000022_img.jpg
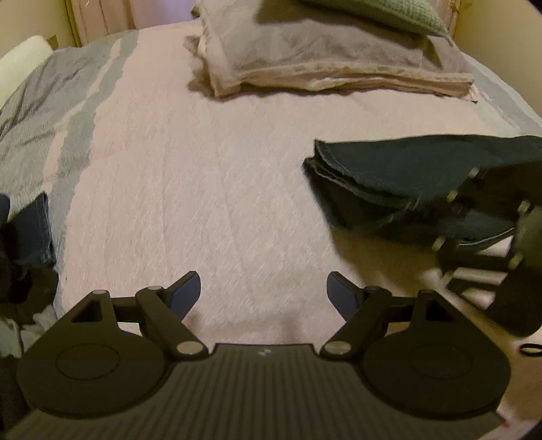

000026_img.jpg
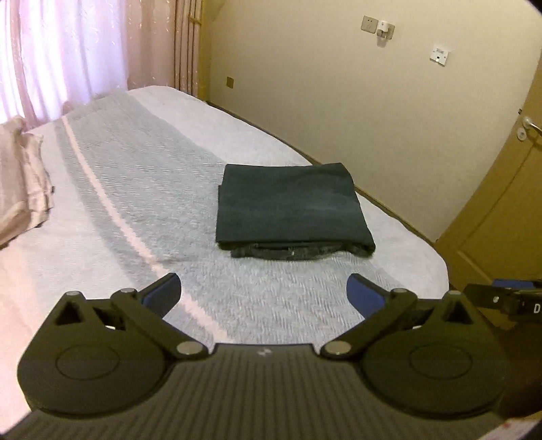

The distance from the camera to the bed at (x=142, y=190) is 56.9cm.
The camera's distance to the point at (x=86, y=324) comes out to 6.2cm.
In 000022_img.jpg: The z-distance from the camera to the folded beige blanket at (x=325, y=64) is 34.4cm.
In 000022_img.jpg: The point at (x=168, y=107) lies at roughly 35.8cm from the camera.
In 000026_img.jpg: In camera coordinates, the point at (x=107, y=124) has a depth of 75.4cm.
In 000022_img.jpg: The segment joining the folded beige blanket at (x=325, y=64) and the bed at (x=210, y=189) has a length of 28.3cm.
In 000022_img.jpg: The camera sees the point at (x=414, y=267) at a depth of 22.6cm.
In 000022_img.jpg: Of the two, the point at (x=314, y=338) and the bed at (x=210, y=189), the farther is the bed at (x=210, y=189).
